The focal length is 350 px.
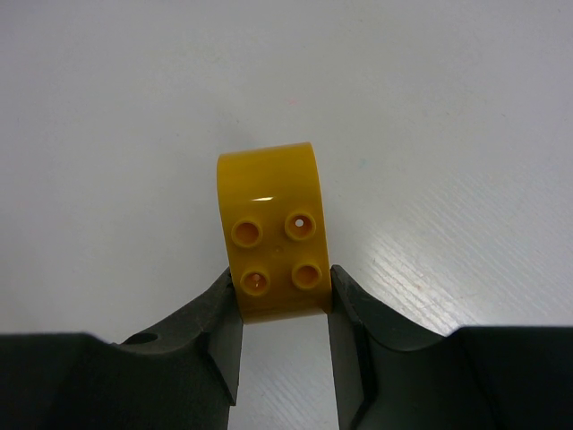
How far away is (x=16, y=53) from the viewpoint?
1.016ft

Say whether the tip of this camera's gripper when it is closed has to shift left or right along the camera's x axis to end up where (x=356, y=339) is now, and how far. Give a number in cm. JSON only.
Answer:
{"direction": "right", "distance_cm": 1.7}

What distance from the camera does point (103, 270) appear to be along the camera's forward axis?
0.274 m

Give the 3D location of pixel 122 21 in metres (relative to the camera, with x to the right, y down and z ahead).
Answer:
(-0.143, -0.166, 0.296)

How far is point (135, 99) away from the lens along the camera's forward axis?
0.938 ft

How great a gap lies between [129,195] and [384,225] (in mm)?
197

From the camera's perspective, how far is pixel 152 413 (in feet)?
0.175

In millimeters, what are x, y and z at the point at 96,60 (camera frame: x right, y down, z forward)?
(-165, -133, 296)

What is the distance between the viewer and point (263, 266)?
4.48 inches

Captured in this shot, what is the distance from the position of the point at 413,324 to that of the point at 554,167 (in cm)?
21.5

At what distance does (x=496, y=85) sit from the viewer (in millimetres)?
242

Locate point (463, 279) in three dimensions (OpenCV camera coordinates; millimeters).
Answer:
(115, 41, 233)

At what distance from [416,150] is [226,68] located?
15.8 cm

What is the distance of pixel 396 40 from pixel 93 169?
0.257 meters

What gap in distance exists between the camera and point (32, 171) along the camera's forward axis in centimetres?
29.4

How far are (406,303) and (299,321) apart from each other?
0.242 ft

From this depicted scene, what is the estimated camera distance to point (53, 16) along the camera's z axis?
0.308 meters

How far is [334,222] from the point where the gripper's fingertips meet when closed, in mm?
108

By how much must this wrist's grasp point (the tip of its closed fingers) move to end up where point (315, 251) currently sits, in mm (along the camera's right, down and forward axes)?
(10, -12, -35)

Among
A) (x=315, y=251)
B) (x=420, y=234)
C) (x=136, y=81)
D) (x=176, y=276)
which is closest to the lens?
(x=315, y=251)

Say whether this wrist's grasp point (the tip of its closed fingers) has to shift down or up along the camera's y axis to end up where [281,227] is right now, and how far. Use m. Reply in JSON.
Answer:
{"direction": "up", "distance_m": 0.020}

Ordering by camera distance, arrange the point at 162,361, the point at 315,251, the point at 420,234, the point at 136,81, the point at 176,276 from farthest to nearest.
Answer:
the point at 136,81, the point at 176,276, the point at 420,234, the point at 315,251, the point at 162,361

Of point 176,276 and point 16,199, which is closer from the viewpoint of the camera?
point 176,276

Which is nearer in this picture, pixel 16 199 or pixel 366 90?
pixel 366 90

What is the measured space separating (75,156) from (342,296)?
0.277 m

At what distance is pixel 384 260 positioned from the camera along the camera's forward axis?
0.242 m
